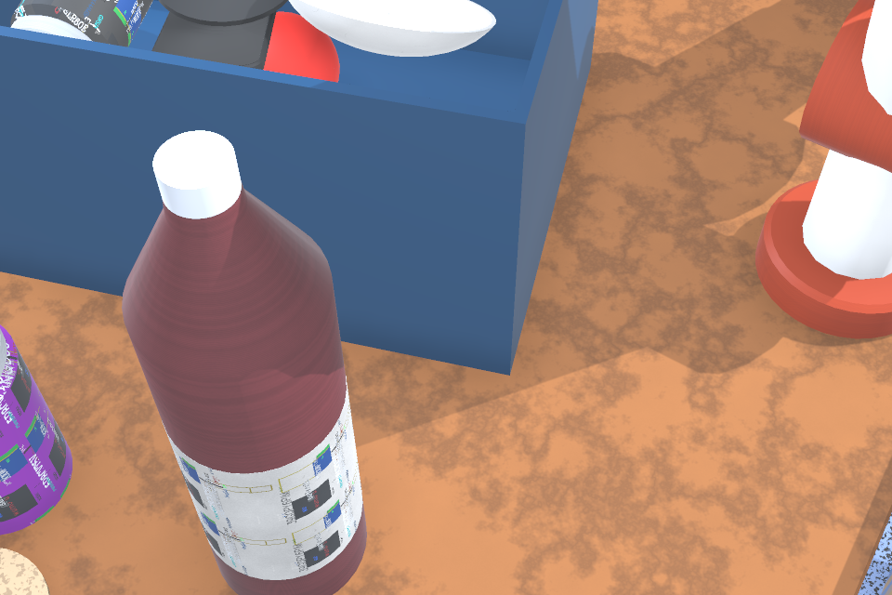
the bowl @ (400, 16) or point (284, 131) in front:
point (284, 131)
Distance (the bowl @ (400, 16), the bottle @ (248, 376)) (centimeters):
45.7
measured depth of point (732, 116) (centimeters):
88.1
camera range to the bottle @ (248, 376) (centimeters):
46.4
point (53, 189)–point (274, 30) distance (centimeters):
20.4
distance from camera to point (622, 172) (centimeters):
84.7
